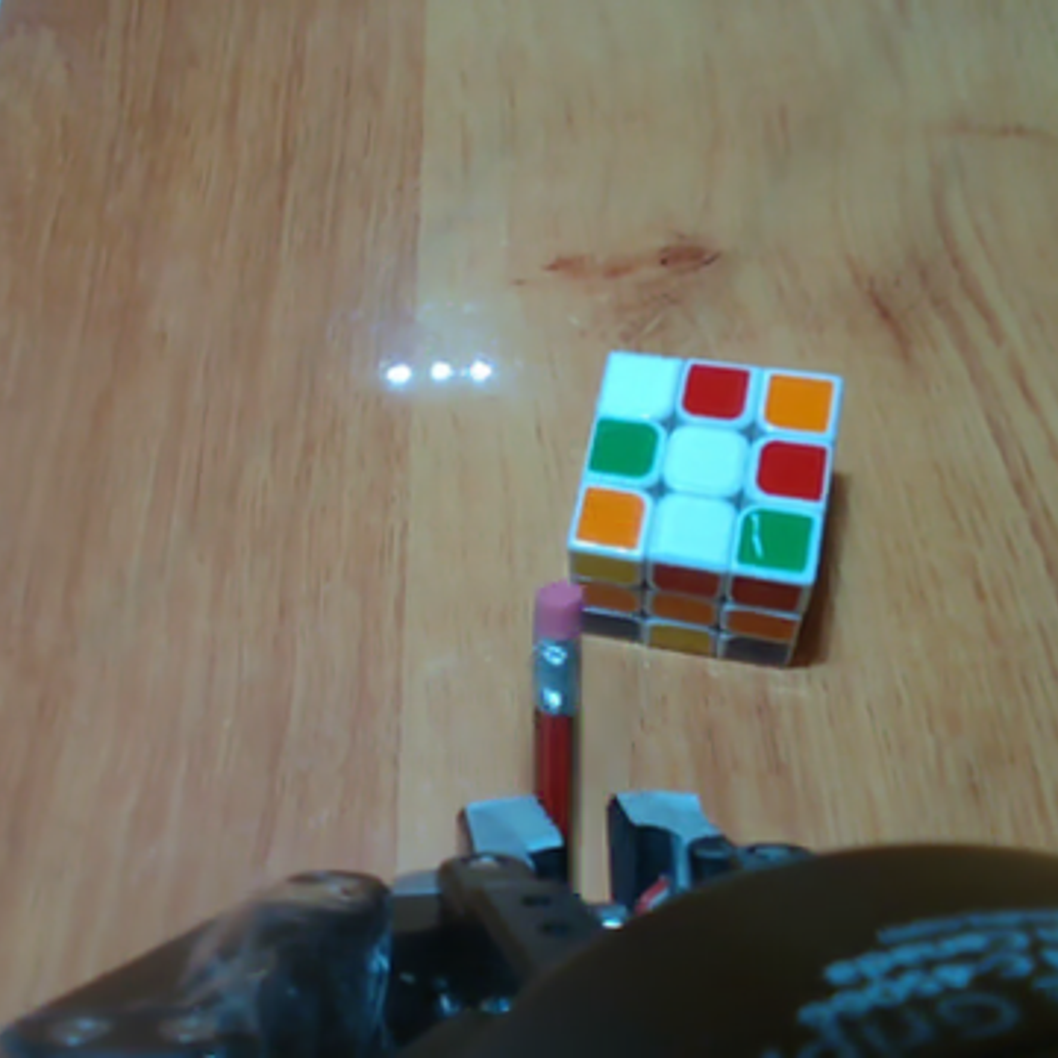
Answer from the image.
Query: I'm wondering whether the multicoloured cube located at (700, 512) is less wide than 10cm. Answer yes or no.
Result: yes
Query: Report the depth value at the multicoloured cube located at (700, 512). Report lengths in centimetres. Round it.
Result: about 31cm
